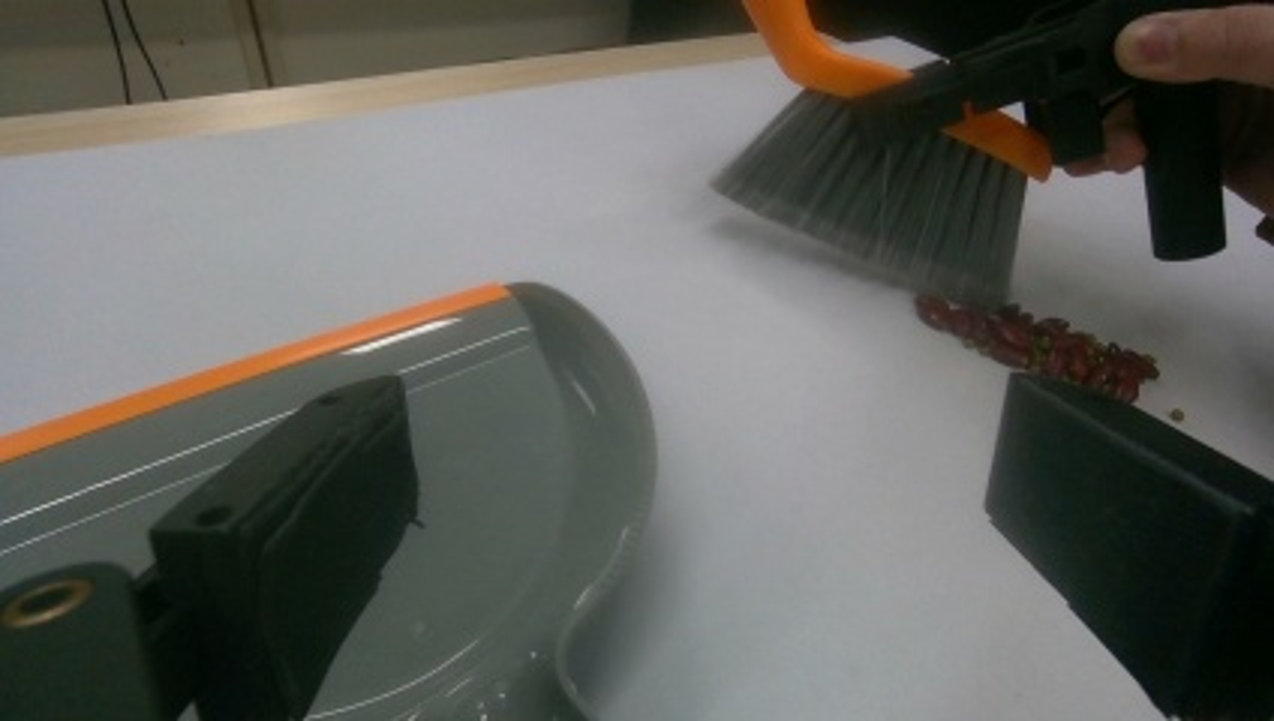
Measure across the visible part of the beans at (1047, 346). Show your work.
Physical span ≈ 10.5 cm
Edge pixels: (913, 305), (1154, 380)
Span in the image = sqrt((1154 - 913)^2 + (380 - 305)^2) = 252 px
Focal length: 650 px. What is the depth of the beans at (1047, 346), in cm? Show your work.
Depth = focal length * physical span / span in the image = 650 * 10.5 / 252 = 27.1 cm
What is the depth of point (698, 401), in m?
0.234
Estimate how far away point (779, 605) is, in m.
0.180
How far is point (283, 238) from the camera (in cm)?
27.2
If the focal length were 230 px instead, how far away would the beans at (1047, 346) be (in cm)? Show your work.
Depth = focal length * physical span / span in the image = 230 * 10.5 / 252 = 9.6 cm
